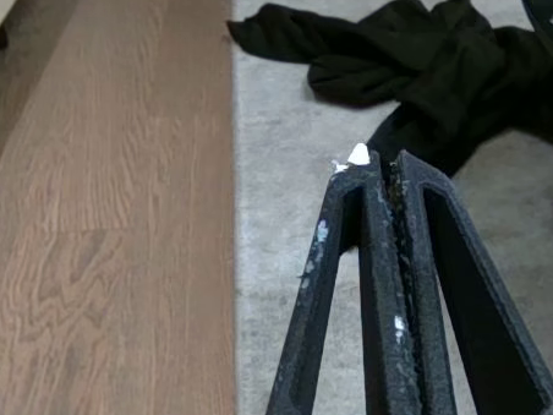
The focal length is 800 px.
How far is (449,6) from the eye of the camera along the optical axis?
4.659 feet

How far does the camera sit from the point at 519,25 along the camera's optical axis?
1591 millimetres

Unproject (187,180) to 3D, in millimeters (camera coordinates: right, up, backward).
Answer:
(-135, 40, -1241)

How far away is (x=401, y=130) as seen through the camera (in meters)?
1.24

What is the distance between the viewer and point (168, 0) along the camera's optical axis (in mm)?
1756

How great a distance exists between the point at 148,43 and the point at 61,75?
186 mm

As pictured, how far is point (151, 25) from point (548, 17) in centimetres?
109.2

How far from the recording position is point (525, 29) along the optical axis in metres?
1.46

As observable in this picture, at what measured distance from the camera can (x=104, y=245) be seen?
3.725ft

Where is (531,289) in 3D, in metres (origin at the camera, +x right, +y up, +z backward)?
(0.328, -0.106, -1.015)

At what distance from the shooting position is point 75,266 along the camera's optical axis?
1101 millimetres

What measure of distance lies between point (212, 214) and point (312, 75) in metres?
0.38

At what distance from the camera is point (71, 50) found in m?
1.59

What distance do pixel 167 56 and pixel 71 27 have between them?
0.25 m

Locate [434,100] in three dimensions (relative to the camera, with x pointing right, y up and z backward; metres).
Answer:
(0.246, 0.164, -1.239)

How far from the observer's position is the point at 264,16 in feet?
5.18
